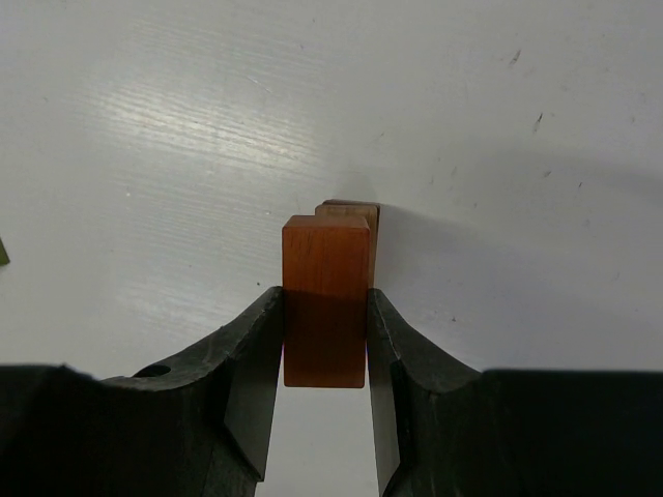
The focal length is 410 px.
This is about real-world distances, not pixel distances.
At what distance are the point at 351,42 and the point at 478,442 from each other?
225mm

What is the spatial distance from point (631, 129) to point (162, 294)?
29.2cm

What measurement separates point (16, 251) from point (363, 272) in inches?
9.75

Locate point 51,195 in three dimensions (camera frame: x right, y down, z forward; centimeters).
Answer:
(-18.0, -3.1, 25.0)

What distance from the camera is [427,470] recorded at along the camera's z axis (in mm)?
58

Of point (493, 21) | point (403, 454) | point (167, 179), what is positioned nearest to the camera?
point (403, 454)

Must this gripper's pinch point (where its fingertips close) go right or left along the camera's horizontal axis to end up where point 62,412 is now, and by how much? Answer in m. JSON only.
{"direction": "left", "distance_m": 0.020}

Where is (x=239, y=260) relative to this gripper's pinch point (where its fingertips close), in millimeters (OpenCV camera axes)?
(-56, -10, 101)

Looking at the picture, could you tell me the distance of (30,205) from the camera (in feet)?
0.827

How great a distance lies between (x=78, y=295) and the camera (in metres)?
0.262

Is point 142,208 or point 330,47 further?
point 142,208

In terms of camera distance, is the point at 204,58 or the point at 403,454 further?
the point at 204,58

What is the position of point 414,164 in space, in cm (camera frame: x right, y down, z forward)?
(4.2, -4.7, 23.2)

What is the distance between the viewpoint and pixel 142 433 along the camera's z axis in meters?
0.051

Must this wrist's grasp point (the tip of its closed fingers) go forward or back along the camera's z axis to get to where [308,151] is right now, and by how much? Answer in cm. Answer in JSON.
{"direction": "forward", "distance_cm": 8.6}

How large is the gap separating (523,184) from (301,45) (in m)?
0.147

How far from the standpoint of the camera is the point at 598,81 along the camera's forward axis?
218 mm

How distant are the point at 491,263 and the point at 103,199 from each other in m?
0.239

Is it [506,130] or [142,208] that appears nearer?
[506,130]

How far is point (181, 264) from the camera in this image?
253 millimetres

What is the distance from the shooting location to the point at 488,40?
218 mm

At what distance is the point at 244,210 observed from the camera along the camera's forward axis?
244 mm

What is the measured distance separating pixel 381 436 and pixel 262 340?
38mm

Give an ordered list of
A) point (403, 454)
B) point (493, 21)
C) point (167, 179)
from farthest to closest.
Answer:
point (167, 179) → point (493, 21) → point (403, 454)

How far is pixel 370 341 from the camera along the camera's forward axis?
0.398 ft

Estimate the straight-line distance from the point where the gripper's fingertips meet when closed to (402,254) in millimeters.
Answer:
104

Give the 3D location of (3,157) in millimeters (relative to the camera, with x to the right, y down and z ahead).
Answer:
(-207, -54, 247)
